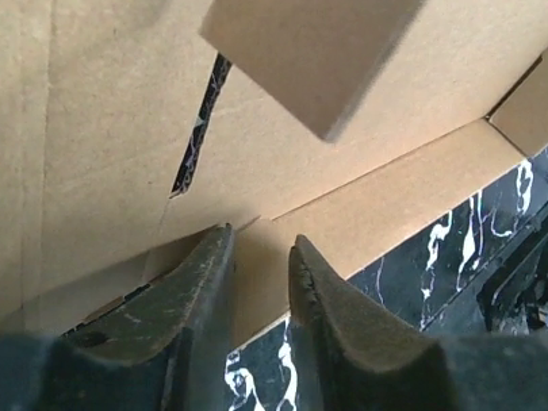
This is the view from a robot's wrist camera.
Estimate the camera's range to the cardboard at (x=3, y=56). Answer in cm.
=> I'd say 6.3 centimeters.
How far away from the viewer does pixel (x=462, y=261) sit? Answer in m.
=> Approximately 0.302 meters.
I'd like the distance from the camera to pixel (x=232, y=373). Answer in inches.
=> About 7.3 inches.
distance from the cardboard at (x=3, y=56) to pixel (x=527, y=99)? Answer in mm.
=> Roughly 231 millimeters in a straight line.
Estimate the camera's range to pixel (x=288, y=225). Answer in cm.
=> Its depth is about 16.9 centimeters.
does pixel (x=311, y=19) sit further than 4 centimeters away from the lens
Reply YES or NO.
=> YES
